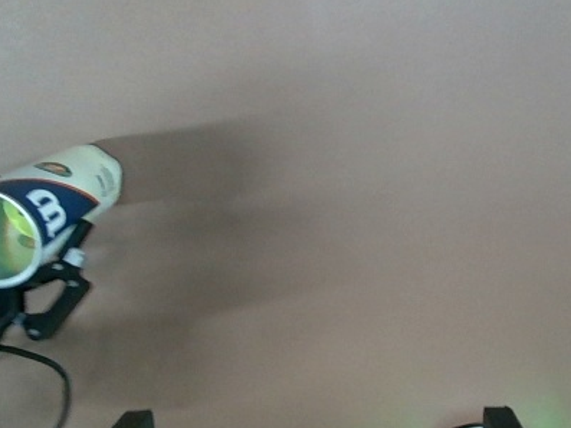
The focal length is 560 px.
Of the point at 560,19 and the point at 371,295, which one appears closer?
the point at 560,19

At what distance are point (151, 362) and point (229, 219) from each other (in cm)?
22.0

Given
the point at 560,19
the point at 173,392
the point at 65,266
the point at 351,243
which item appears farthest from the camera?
the point at 173,392

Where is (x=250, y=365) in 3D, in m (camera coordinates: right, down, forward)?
(-0.041, 0.190, 0.707)

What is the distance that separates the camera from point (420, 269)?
642 millimetres

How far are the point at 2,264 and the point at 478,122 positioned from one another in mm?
456

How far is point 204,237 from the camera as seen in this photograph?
64.7cm

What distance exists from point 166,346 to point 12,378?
0.657 feet

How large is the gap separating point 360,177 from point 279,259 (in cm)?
13.5

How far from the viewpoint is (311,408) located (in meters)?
0.726

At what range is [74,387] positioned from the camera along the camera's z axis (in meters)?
0.736

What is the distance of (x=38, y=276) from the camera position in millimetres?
458

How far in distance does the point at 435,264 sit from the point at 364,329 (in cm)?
12.0

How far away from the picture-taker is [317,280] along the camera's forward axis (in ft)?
2.157

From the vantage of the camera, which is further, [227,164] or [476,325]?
[476,325]

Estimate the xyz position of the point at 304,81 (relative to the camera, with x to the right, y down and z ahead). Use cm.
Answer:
(2.0, -13.7, 57.5)

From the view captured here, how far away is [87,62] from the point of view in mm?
587

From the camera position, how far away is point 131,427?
0.465 feet

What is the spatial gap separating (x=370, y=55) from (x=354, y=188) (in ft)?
0.473

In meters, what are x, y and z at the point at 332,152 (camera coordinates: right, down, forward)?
(0.052, -0.066, 0.600)

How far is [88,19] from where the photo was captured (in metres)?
0.571

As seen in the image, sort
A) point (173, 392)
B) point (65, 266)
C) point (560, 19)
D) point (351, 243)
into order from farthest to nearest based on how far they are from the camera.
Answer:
point (173, 392), point (351, 243), point (560, 19), point (65, 266)
